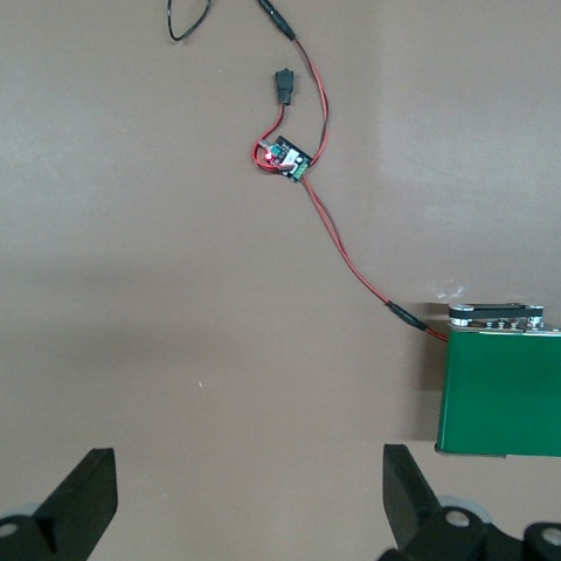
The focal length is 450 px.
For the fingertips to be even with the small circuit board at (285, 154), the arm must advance 39.1 cm.
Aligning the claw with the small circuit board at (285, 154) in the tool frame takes 1.6 cm to the right and 18.4 cm up.
